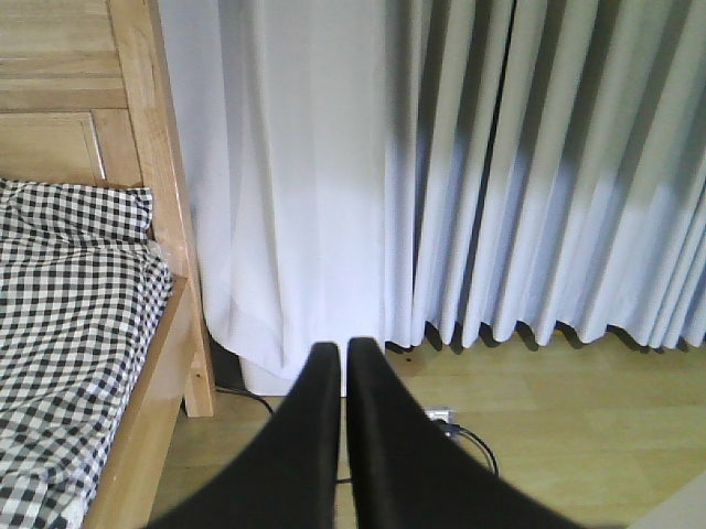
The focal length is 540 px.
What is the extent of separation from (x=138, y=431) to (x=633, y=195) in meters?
1.16

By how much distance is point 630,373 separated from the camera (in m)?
1.46

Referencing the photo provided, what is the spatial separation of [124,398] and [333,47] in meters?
0.69

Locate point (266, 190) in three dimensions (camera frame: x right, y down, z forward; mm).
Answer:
(-150, -102, 1077)

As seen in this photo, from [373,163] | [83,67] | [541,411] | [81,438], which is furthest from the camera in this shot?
[541,411]

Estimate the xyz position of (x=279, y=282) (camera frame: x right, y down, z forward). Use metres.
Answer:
(-0.132, 0.086, 1.140)

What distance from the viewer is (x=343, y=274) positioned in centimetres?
119.8

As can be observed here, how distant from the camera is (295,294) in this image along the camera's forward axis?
3.829 ft

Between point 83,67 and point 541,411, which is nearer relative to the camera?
point 83,67

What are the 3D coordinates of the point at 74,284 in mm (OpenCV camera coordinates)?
(-402, 65, 825)

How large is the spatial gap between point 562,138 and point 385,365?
1246 mm

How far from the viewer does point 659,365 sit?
4.869ft

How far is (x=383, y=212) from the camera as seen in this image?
3.791 ft

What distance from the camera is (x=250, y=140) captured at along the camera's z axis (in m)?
1.07

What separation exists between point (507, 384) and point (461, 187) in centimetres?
53.2

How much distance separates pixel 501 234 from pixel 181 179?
782mm

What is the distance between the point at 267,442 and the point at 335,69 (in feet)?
3.35

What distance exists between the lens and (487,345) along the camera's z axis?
1552mm

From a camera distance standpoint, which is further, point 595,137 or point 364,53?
point 595,137

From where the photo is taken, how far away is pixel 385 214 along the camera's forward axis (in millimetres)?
1164

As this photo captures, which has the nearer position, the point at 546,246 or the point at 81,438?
the point at 81,438

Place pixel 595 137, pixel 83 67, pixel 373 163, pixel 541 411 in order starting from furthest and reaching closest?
1. pixel 541 411
2. pixel 595 137
3. pixel 373 163
4. pixel 83 67

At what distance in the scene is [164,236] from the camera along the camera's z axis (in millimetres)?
1052
